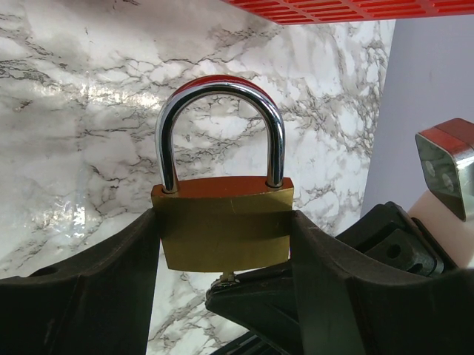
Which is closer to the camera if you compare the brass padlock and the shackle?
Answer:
The shackle
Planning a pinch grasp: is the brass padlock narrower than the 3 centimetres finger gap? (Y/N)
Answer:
N
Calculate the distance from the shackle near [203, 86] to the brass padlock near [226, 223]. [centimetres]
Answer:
Approx. 6.2 centimetres
